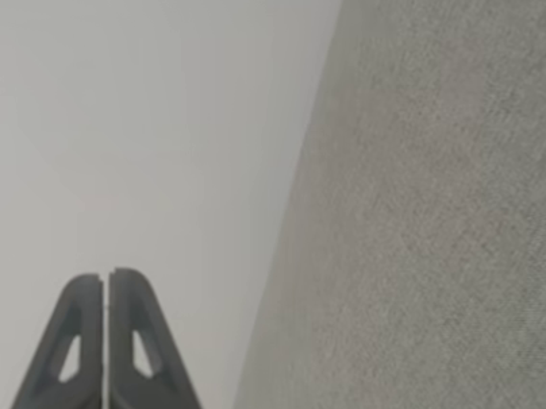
Give me the depth of the surface at (522,45). I need it in inches. No need to be exact. Number only.
=> 9
How much deeper does the surface at (364,91) sit in the image than the surface at (518,390) (inches)? No need to be exact. Number only.
=> 5
What's the camera's distance to the surface at (441,346) (inches)? No need to be exact. Number only.
=> 11
